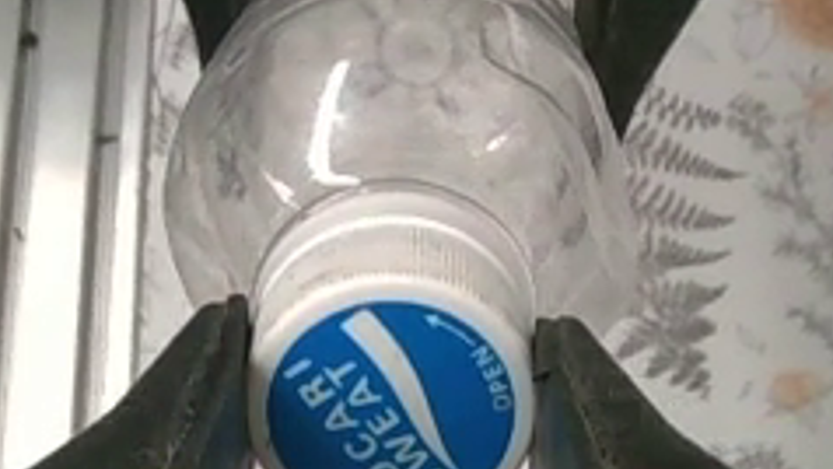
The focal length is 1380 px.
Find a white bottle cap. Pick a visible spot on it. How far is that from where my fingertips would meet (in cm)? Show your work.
Where the fingertips would meet: pixel (400, 343), depth ≈ 14.9 cm
White bottle cap: pixel (390, 379), depth ≈ 12.1 cm
Forward = object depth − fingertip depth = 12.1 − 14.9 = -2.8 cm
Right of the fingertips ≈ -0.1 cm
Down from the fingertips ≈ 0.0 cm
Total distance = √(forward² + right² + down²) = √((-2.8)² + (-0.1)² + 0.0²) = 2.8 cm
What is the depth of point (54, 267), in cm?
46.5
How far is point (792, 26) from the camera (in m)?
0.517
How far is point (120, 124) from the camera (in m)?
0.487
